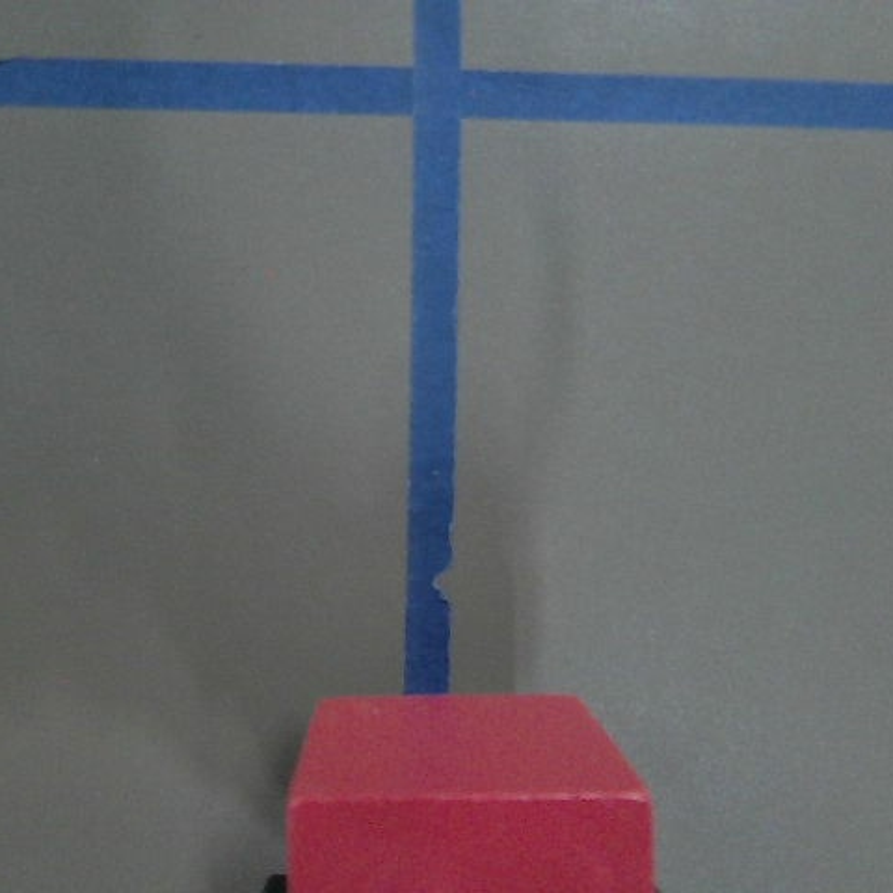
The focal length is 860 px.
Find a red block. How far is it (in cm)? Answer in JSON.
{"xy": [438, 791], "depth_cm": 12.5}
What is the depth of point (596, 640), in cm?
19.1
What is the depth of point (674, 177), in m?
0.185
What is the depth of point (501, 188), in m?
0.184
